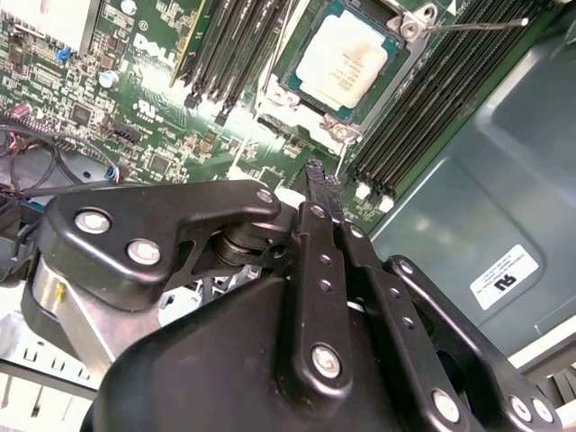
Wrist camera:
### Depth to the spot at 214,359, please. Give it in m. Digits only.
0.060

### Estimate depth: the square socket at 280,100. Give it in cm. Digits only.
22.0

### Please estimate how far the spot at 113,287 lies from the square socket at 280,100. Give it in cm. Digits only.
17.7

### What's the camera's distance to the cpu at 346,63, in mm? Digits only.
207

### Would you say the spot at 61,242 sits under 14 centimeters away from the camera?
yes

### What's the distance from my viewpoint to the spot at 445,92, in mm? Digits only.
219

